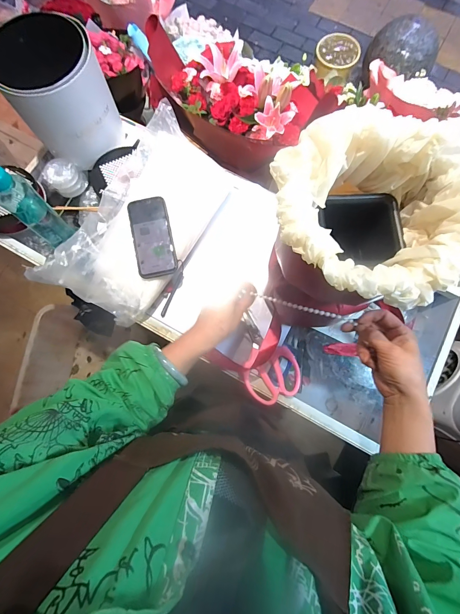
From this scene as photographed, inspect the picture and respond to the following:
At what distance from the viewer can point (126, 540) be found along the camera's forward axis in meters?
0.18

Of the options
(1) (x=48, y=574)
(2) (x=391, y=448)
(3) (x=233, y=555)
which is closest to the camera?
(1) (x=48, y=574)

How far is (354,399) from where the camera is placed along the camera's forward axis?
715 millimetres

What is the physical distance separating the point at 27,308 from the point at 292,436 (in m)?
1.43

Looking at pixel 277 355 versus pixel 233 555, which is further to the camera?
pixel 277 355

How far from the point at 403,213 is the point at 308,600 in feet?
1.37

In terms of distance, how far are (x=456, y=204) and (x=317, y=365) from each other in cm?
50.0

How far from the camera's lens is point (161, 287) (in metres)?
0.58

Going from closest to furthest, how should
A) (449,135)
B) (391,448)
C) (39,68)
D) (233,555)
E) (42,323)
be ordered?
(233,555), (449,135), (391,448), (39,68), (42,323)

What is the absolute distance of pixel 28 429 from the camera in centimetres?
22.7

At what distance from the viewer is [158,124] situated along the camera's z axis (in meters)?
0.58

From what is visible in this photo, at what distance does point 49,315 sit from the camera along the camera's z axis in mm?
1099

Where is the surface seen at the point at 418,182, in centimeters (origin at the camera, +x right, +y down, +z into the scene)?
(23.4, -15.5, 35.6)

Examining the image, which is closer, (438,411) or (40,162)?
(40,162)

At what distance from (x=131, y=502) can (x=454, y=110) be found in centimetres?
159.0

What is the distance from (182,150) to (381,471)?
0.66 metres

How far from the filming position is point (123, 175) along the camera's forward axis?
1.907 feet

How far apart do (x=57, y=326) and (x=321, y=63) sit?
8.370 feet

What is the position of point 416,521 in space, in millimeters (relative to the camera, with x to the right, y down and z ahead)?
(198, 228, 305)

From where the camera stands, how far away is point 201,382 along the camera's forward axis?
4.332ft

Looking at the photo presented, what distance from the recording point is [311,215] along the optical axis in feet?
0.99

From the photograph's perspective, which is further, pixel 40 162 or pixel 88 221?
pixel 40 162

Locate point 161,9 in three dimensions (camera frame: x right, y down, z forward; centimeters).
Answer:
(-33.5, -144.6, 139.5)
